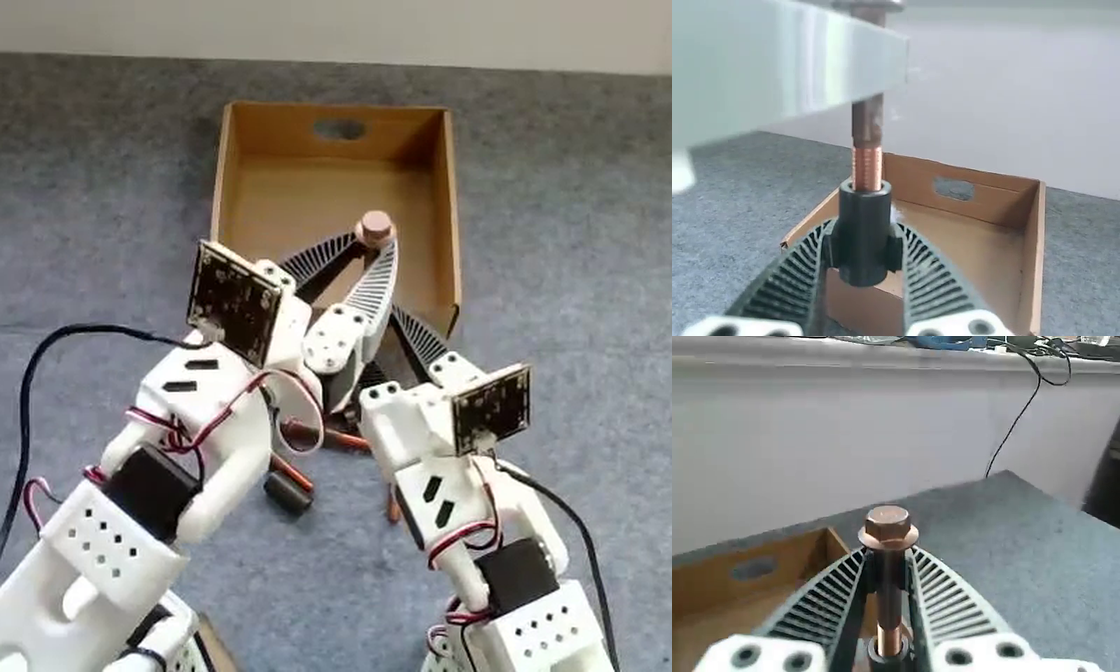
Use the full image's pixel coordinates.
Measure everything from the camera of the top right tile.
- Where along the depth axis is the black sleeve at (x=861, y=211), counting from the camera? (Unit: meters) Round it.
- 0.11 m
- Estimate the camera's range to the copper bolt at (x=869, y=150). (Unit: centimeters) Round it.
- 11 cm
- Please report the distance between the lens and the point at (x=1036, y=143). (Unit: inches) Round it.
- 17 in
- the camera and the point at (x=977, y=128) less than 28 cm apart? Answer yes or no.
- No
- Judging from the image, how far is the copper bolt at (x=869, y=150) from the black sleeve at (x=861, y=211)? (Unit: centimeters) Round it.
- 2 cm
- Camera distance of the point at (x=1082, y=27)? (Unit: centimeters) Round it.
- 36 cm
